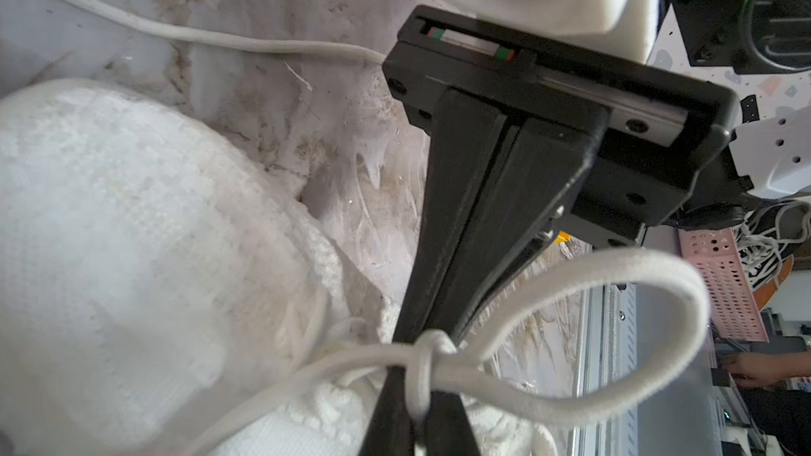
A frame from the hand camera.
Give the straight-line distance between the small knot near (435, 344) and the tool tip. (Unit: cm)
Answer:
Approximately 1.2 centimetres
